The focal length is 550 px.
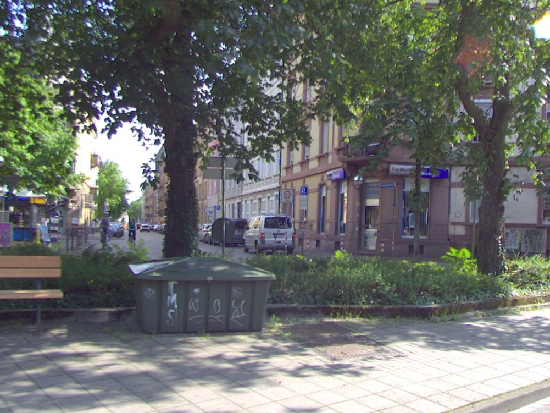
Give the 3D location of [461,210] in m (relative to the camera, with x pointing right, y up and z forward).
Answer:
(9.08, -0.19, 26.22)

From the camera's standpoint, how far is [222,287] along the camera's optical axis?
264 inches

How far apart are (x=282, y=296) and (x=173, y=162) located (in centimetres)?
404

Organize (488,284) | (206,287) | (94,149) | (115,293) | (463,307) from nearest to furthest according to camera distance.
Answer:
(206,287)
(115,293)
(463,307)
(488,284)
(94,149)

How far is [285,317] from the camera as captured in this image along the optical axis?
781 cm

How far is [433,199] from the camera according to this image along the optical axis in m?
26.2

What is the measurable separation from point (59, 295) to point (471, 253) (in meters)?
10.00

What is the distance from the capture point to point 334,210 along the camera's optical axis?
2973 cm

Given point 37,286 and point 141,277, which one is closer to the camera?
point 141,277

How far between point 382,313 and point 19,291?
197 inches

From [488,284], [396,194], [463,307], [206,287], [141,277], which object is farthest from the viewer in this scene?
[396,194]

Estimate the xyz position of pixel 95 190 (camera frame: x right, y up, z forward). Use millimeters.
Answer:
(-20887, 1807, 64897)

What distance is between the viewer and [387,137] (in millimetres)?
22641

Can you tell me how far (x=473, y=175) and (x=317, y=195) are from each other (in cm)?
2124

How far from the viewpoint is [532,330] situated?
25.3 ft

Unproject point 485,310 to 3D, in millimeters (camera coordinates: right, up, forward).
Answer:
(3529, -1681, 8926)

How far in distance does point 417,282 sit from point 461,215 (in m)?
18.6

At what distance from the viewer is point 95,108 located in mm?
9489

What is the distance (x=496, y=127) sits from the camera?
12.0 metres

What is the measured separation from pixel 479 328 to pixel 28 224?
25.5 m

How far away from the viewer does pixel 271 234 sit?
26.8m

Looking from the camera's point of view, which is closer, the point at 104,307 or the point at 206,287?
the point at 206,287

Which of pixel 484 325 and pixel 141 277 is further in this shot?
pixel 484 325
